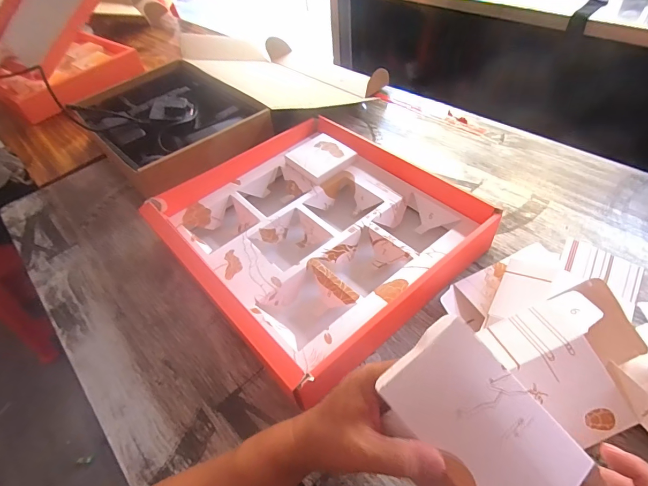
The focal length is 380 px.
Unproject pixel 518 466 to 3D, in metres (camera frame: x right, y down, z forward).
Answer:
(0.133, 0.154, 0.262)

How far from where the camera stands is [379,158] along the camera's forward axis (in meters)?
0.609

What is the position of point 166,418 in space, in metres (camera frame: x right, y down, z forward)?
(-0.173, 0.193, 0.413)

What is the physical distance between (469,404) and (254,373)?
250 millimetres

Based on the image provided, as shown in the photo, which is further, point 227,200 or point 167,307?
point 227,200

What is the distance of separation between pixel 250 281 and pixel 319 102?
50.5 cm

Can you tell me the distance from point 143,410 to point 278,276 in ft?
0.700

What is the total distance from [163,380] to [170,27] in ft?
4.625

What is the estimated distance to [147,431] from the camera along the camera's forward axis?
0.405 m

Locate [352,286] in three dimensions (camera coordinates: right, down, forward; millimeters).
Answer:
(38, 59, 518)

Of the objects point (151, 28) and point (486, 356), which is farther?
point (151, 28)

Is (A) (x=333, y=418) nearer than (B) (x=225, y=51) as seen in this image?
Yes

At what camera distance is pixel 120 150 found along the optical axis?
692 millimetres

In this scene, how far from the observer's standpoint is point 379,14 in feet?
7.185

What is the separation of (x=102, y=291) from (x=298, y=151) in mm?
366

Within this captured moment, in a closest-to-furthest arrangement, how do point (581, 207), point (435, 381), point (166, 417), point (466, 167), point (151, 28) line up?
point (435, 381), point (166, 417), point (581, 207), point (466, 167), point (151, 28)

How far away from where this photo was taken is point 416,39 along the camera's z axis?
2205 millimetres

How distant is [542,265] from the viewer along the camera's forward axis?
44.8 cm

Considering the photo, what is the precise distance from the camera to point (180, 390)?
1.420 ft

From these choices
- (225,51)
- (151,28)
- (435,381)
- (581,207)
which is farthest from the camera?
(151,28)

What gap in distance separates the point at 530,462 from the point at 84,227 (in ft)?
2.310

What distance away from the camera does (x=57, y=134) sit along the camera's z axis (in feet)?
2.956

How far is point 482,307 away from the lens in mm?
445
